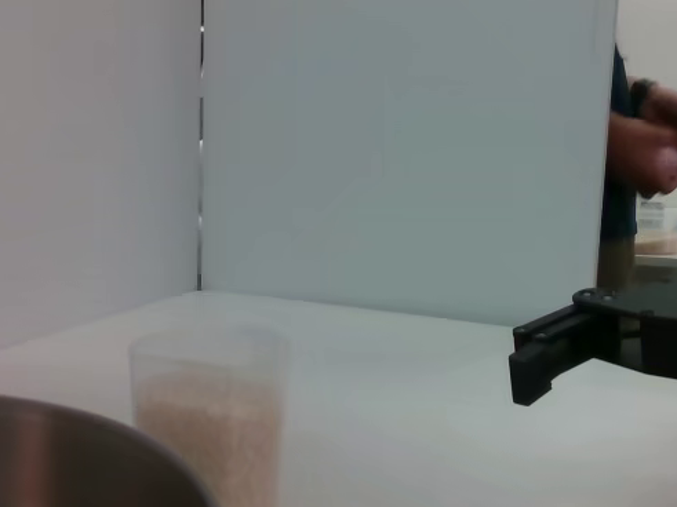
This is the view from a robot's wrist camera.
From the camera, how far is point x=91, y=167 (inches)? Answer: 28.0 inches
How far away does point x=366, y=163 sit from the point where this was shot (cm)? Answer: 80.0 centimetres
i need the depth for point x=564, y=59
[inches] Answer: 28.6 inches
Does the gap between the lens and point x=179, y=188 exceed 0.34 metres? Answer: yes
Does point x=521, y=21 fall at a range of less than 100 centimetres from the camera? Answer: yes
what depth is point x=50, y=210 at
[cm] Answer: 67.4 centimetres
